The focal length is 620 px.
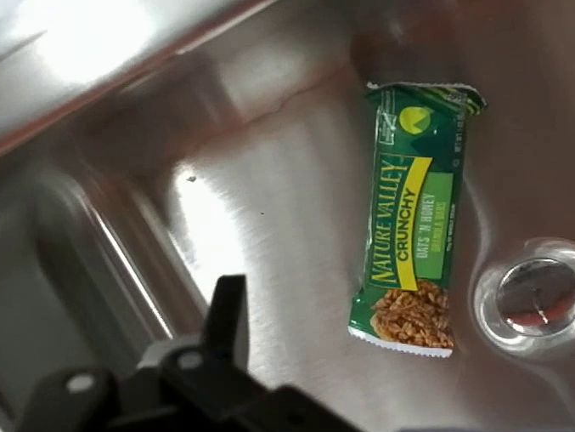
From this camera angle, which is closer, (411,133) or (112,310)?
(411,133)

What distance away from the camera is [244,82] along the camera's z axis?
30.5 cm

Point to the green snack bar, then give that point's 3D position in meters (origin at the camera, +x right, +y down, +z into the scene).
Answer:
[416, 215], at (0.061, 0.000, 0.290)

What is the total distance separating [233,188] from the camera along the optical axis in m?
0.320

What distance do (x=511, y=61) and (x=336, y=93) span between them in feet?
0.269

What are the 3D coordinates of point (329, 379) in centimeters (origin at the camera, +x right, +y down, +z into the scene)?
(2.3, 9.1, 34.4)

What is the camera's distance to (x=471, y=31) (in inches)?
11.19

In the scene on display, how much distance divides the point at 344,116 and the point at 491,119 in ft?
0.229

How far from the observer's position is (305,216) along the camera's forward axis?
0.319 metres

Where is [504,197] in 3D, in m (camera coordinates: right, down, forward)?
(0.106, -0.009, 0.303)

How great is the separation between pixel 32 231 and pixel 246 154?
4.26 inches

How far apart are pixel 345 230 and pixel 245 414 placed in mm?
230

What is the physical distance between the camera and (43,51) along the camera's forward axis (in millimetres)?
200

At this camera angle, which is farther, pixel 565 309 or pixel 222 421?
pixel 565 309

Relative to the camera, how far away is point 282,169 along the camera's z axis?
1.032ft

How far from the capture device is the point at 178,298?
32.4 cm

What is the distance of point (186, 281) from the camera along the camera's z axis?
32.9cm

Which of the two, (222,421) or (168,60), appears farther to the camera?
(168,60)
